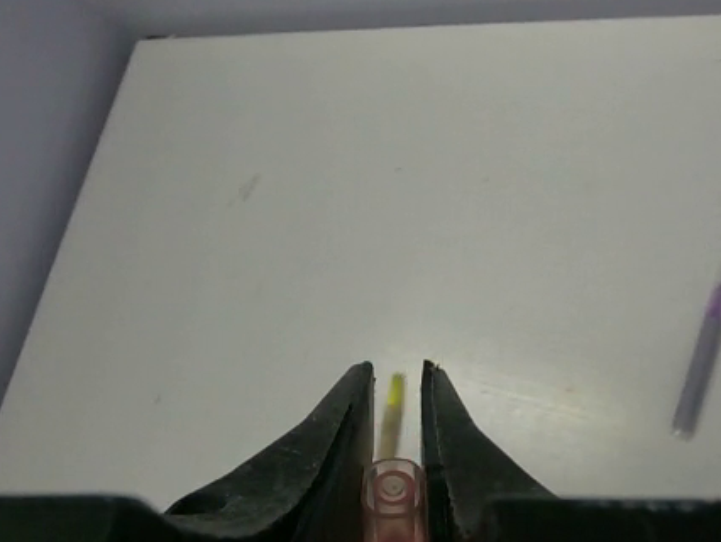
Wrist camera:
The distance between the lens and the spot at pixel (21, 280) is 78 cm.
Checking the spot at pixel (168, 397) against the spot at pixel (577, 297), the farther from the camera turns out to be the spot at pixel (168, 397).
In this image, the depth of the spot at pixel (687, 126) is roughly 46 cm.
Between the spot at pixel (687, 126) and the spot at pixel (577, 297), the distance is 15 cm.
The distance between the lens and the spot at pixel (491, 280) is 50 cm.
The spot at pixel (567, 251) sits 48 cm from the camera.
